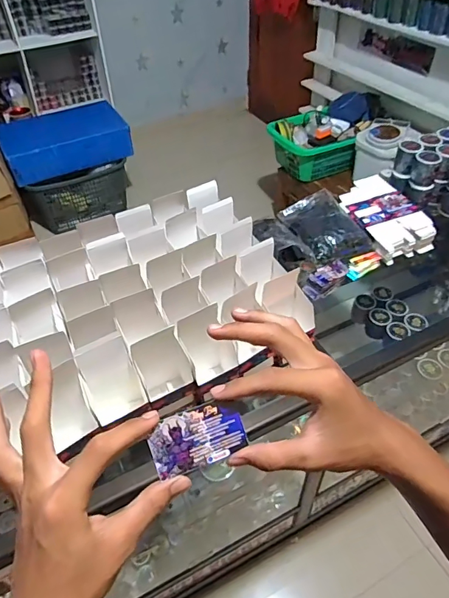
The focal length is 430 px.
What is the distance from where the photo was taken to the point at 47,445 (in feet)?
0.975

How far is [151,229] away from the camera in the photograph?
2.567 ft

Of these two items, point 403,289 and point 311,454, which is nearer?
point 311,454

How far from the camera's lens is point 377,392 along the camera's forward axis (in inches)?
51.58

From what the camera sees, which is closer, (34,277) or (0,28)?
(34,277)

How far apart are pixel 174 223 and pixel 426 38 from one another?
1.664 m

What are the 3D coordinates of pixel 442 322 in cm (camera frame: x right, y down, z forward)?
(88.1, 9.5, 175.1)

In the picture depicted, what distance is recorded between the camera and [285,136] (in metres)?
2.029

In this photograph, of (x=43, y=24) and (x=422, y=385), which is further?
(x=43, y=24)

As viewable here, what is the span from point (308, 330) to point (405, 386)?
736 mm

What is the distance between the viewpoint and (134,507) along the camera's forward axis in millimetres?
303

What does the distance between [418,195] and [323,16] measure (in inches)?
68.51

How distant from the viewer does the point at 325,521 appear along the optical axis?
1.347m

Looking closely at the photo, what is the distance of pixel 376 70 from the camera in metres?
2.186

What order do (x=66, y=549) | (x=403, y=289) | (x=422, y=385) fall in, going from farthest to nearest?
(x=403, y=289) → (x=422, y=385) → (x=66, y=549)

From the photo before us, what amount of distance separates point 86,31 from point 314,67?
1291 millimetres

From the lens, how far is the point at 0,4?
2220mm

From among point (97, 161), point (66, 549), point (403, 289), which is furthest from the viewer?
point (97, 161)

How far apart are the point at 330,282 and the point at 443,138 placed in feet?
1.671

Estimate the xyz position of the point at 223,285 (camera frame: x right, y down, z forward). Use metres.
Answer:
(-0.002, -0.023, 0.731)

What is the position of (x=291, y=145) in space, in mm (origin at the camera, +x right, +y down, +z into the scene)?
(315, -719, 2024)

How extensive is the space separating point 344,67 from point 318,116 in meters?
0.429

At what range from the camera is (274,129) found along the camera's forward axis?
6.726ft
